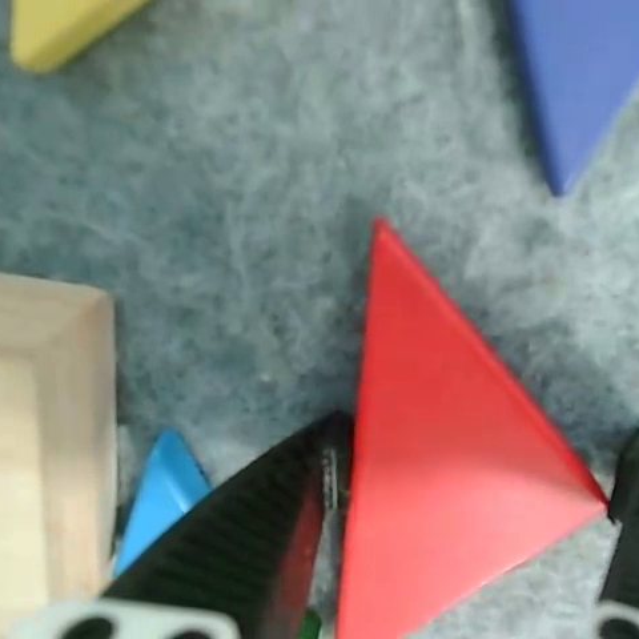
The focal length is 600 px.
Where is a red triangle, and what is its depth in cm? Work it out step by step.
Location: (469, 485)
Edges: (355, 429), (571, 449)
Apparent size = sqrt((571 - 355)^2 + (449 - 429)^2) = 217 px
Actual size ≈ 3.8 cm
Distance = focal length * actual size / apparent size = 600 * 3.8 / 217 = 10.5 cm
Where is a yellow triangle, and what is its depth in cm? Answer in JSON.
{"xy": [51, 29], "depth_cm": 8.5}
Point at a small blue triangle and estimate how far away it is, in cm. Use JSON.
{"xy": [586, 49], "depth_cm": 8.5}
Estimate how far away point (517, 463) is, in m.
0.106
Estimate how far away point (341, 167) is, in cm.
9.9
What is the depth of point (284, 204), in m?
0.102
